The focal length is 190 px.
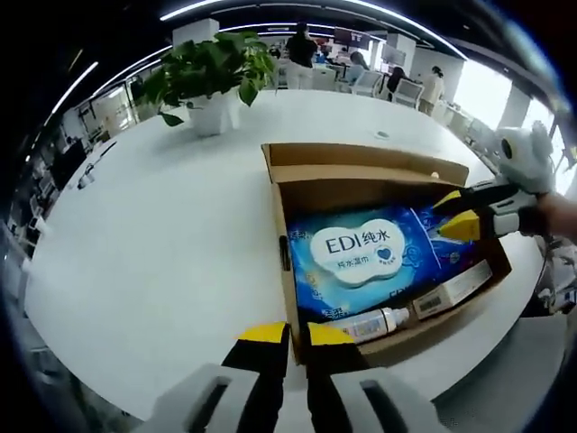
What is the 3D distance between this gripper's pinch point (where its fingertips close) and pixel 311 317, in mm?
42

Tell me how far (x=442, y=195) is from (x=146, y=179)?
57.9 cm

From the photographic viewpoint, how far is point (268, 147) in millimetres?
285

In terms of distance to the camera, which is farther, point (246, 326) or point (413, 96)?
point (413, 96)

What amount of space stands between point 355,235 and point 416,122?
854 millimetres

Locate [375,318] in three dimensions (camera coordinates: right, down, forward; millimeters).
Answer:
(75, 80, 160)

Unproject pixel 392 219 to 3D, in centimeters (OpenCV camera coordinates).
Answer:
(11.9, -2.0, 21.6)

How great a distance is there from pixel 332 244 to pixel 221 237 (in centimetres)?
14.7

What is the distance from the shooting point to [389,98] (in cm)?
213.6

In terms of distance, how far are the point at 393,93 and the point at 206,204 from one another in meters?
3.144

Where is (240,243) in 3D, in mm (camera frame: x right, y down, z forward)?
(-75, 10, 241)

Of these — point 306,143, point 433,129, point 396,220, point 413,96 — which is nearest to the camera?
point 396,220

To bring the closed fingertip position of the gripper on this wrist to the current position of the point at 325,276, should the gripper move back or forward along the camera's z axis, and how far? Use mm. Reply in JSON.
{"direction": "forward", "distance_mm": 55}

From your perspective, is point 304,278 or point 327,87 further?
point 327,87

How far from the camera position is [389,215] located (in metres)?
0.219

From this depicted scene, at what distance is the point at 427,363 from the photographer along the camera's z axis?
0.150m

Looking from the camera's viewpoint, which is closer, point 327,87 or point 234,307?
point 234,307

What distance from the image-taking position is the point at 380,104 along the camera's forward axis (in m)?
0.750

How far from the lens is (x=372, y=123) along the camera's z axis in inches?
20.82

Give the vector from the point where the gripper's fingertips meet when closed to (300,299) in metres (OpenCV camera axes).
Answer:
(0.005, 0.006, 0.036)

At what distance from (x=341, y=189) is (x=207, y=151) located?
1.155ft

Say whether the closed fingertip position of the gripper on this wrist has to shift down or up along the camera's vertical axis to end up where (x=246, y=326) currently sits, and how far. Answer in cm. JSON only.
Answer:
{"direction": "down", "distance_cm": 4.6}

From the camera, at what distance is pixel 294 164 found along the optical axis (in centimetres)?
31.0

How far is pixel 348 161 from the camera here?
31.9 centimetres

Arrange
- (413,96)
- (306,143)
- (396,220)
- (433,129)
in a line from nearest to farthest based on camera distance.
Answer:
1. (396,220)
2. (306,143)
3. (433,129)
4. (413,96)

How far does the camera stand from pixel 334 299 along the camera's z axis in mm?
172

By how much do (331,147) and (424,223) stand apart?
199mm
